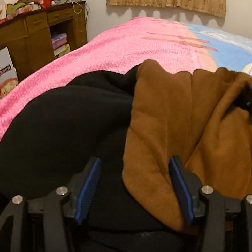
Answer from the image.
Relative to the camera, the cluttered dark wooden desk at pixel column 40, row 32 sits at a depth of 1.046 metres.
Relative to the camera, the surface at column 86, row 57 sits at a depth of 0.315 metres.
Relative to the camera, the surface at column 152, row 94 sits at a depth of 0.139 metres.
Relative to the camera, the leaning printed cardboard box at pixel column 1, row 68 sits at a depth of 1.072 metres.
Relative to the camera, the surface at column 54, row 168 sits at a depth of 0.113 metres.
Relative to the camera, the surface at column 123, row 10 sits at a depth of 1.540 metres.
